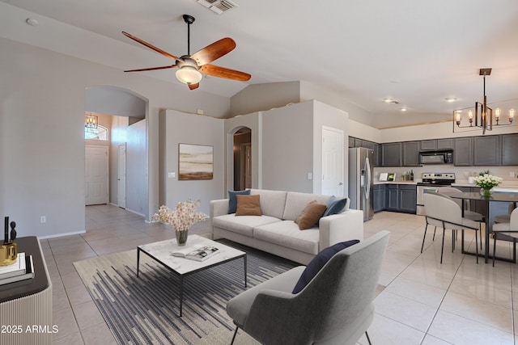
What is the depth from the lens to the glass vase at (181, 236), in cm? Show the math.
Edge pixels: (181, 230), (181, 246)
True size across the view: about 18.0 cm
Apparent size = 246 - 230 = 16 px
Focal length: about 250 px
Distance = focal length * true size / apparent size = 250 * 18.0 / 16 = 281.2 cm
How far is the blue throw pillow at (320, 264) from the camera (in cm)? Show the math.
Edge pixels: (292, 293), (357, 239)
True size across the view: about 44.6 cm
Apparent size = sqrt((357 - 292)^2 + (293 - 239)^2) = 85 px
Distance = focal length * true size / apparent size = 250 * 44.6 / 85 = 131.2 cm
